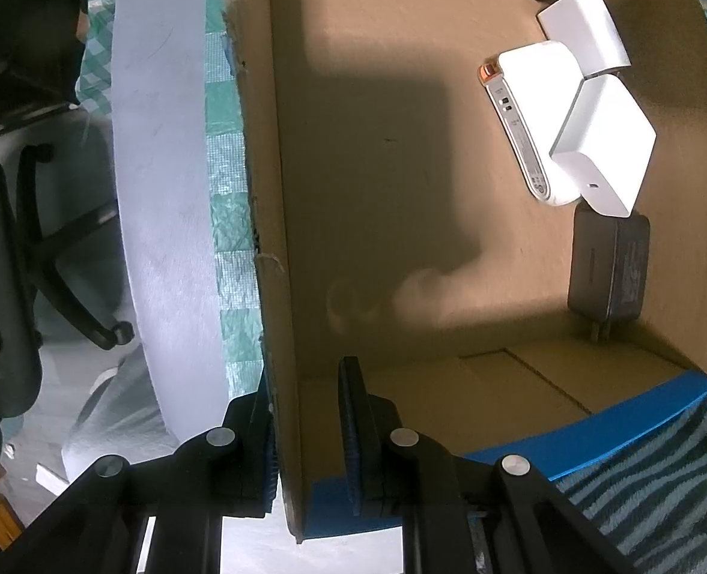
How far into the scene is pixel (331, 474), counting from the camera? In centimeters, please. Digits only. 11.7
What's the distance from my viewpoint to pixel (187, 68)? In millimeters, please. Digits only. 153
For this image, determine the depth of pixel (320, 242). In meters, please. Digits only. 0.183
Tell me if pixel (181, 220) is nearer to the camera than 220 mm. Yes.
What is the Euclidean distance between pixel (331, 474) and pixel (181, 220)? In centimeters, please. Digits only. 13.9
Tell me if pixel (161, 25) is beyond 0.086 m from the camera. Yes.
